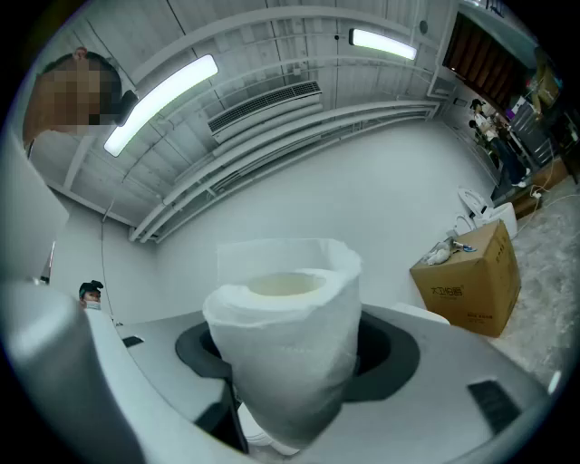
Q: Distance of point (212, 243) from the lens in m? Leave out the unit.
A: 1.60
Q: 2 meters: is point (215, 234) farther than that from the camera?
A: Nope.
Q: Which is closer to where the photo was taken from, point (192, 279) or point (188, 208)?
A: point (192, 279)
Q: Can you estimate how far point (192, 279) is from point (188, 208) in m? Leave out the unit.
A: 1.03
